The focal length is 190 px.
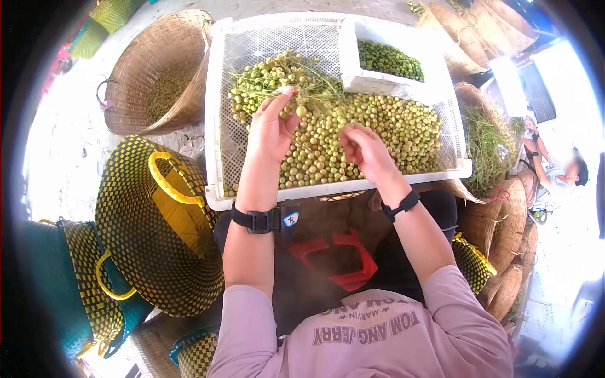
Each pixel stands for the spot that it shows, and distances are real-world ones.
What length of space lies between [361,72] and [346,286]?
562 mm

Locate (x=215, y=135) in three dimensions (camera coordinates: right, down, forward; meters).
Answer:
(-0.255, -0.153, 0.417)

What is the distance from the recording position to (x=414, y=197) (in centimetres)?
31.8

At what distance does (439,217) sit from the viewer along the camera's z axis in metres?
0.468

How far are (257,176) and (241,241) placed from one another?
0.108m

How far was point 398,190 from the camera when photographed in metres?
0.320

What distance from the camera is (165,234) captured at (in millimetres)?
777

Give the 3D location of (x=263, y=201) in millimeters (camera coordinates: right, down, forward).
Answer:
(-85, 7, 294)

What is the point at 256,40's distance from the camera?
0.437m

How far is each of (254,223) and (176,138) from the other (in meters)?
0.963

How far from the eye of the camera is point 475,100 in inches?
29.83

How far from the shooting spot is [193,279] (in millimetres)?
711

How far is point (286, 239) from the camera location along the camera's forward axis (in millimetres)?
976

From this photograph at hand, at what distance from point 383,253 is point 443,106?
2.540ft

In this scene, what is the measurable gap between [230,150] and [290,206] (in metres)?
0.264

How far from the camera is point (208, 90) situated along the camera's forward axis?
15.44 inches

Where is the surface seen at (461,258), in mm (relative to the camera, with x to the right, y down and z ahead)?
(933, 404, 962)

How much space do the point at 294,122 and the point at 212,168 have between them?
0.243 m

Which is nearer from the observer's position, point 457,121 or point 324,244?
point 457,121
